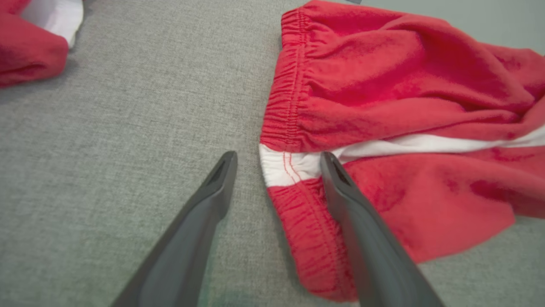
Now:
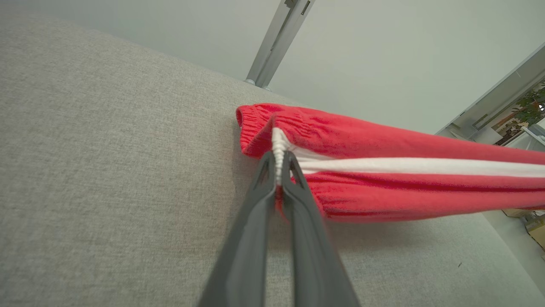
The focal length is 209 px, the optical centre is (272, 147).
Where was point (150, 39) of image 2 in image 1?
out of view
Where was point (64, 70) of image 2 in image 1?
out of view
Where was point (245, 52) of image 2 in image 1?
out of view
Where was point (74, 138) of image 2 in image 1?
[211, 10]
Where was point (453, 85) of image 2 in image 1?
out of view
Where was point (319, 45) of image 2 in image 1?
out of view
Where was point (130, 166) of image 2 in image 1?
[255, 31]
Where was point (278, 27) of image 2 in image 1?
out of view
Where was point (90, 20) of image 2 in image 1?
out of view
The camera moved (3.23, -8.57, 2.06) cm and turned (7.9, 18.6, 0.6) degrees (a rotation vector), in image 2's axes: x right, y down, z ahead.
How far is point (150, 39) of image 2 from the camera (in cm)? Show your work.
Same point in image 1: out of view, so can't triangulate
Estimated depth ≈ 50.4 cm
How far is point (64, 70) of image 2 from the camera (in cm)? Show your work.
Same point in image 1: out of view, so can't triangulate
Estimated depth ≈ 17.7 cm
